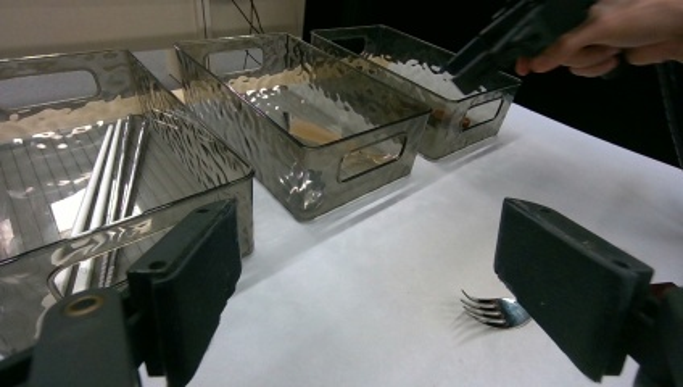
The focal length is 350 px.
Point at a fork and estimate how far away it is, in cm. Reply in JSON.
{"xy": [501, 313], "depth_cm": 25.4}
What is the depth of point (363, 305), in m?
0.248
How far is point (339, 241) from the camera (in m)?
0.294
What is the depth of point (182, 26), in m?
1.082
